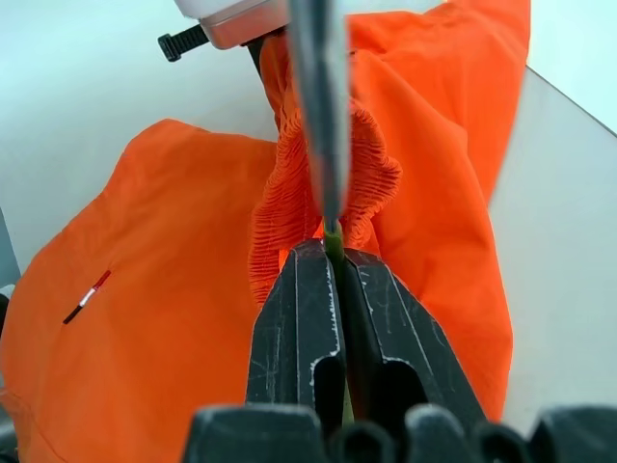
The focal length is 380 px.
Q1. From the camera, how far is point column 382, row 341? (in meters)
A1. Depth: 0.06m.

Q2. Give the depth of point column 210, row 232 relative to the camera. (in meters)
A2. Depth: 0.24m.

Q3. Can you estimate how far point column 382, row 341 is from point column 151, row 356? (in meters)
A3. Roughly 0.19m.

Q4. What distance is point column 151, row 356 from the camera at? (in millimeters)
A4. 213mm or so.

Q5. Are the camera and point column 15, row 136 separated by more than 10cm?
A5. Yes

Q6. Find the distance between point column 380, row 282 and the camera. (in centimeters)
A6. I'd estimate 7cm.

